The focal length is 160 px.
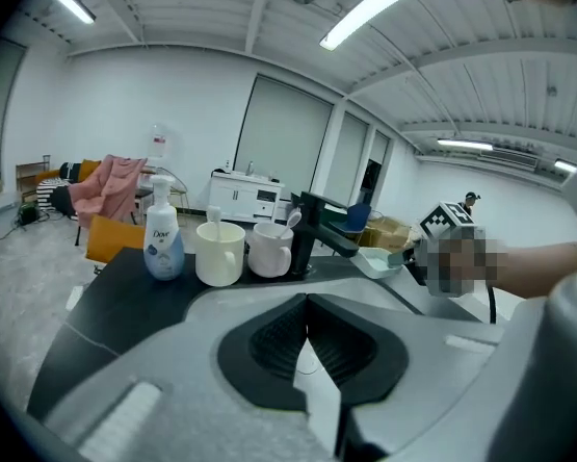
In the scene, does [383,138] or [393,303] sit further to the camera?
[383,138]

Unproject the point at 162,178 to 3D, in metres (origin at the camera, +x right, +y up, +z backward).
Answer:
(-0.182, 0.071, -0.187)

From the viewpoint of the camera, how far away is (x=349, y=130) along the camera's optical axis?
2.85 metres

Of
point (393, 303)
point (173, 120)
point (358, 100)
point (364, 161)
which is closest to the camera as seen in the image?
point (393, 303)

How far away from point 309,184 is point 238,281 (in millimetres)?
3009

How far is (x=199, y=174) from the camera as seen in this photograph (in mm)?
2236

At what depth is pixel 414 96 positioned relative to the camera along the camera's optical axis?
5.297 feet

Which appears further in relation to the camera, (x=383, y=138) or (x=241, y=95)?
(x=383, y=138)

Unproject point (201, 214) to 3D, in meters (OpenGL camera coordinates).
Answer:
(-1.453, 0.249, -2.442)

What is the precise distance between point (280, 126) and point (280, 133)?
134 mm

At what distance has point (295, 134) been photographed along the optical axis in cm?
259.0

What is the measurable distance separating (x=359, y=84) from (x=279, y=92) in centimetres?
144.9

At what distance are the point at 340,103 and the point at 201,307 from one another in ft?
12.01

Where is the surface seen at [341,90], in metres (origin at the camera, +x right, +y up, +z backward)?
(0.928, 2.597, -2.125)

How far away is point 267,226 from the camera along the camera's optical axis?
33.0 cm

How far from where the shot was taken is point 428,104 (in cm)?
161.0

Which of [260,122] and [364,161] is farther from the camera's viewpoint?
[364,161]

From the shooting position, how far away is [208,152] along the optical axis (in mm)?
2169

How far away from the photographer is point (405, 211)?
4038 mm

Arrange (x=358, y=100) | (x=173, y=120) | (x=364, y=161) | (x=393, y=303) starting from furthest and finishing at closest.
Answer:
(x=364, y=161) > (x=358, y=100) > (x=173, y=120) > (x=393, y=303)

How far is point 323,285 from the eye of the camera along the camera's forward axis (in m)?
0.34

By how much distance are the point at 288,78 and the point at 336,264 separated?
320.8 cm

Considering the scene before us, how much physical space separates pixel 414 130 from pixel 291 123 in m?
2.81
